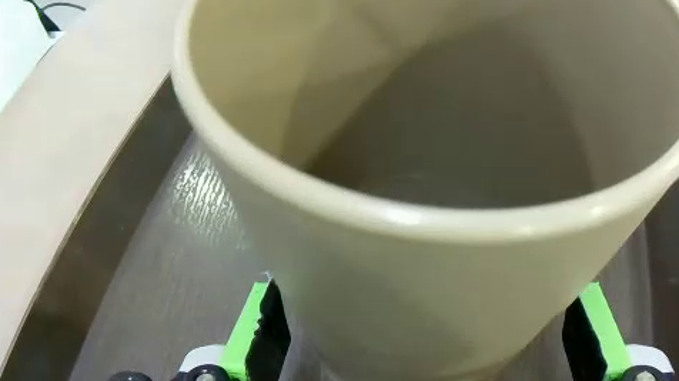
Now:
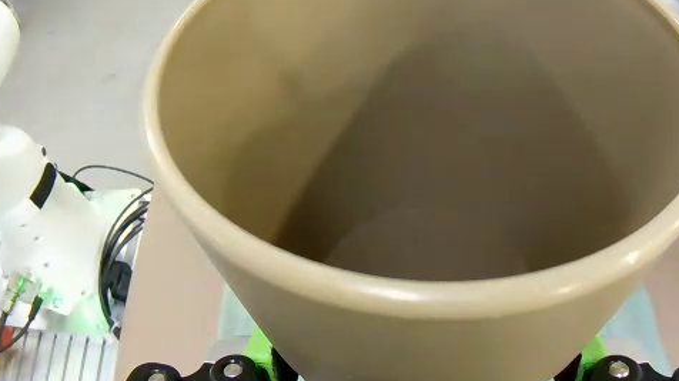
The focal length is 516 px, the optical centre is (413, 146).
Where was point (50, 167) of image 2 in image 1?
out of view
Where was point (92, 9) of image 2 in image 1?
out of view
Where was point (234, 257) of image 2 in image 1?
on the gripper
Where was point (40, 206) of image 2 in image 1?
out of view
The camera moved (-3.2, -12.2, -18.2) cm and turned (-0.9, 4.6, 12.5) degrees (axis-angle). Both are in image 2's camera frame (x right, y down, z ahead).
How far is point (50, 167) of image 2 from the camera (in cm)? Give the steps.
Match in image 1: out of view, so can't triangulate
Estimated depth: about 50.9 cm
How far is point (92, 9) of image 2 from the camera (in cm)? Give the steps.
Match in image 1: out of view, so can't triangulate
Estimated depth: about 253.4 cm
